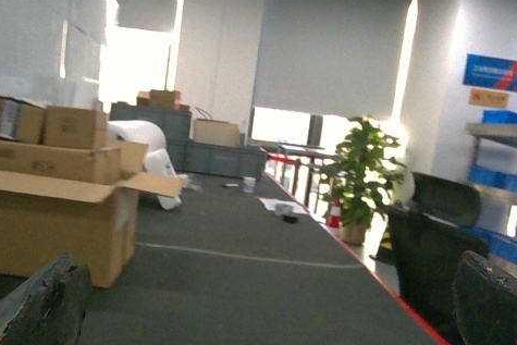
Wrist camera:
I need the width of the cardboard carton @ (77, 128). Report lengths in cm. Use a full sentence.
In reality, the cardboard carton @ (77, 128) is 9.6 centimetres wide.

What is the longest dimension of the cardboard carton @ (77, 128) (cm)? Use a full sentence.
Judging from the image, the cardboard carton @ (77, 128) is about 14.4 centimetres long.

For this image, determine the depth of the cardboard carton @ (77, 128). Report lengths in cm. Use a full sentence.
By my estimate, the cardboard carton @ (77, 128) is 107.7 centimetres from the camera.

